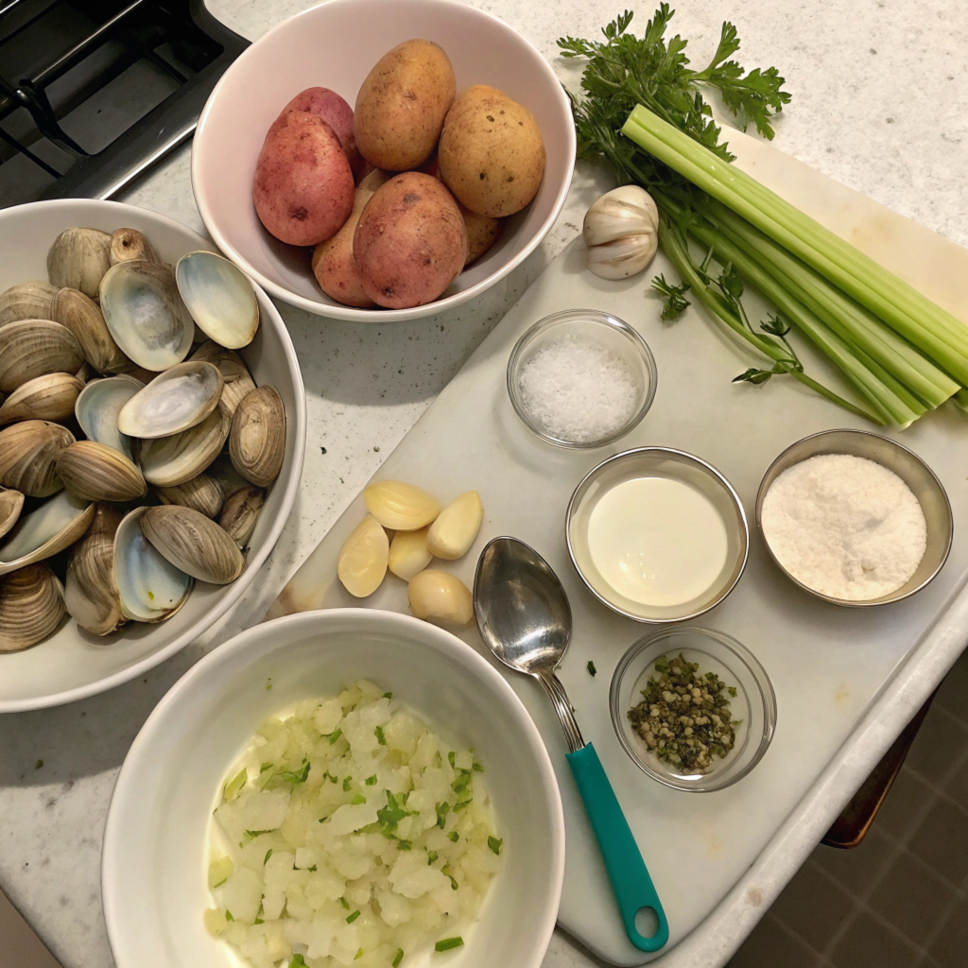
### From this photo, how wide is the red potato at (302, 180)?
A. 0.032m
B. 0.022m
C. 0.046m
D. 0.016m
C

### From this photo, how wide is the small glass bowl of herb at (692, 708)?
A. 0.042m
B. 0.074m
B

### From this photo, how wide is the metal bowl of flour at (891, 462)?
A. 0.047m
B. 0.025m
C. 0.090m
D. 0.013m
C

### From this photo, how wide is the clear glass bowl at (740, 706)?
A. 0.075m
B. 0.044m
A

### real length of the metal spoon?
A. 0.209m
B. 0.454m
C. 0.987m
A

### What's the spatial distance between the red potato at (302, 180) and the small glass bowl of herb at (692, 708)?
A. 0.196m
B. 0.471m
C. 0.304m
C

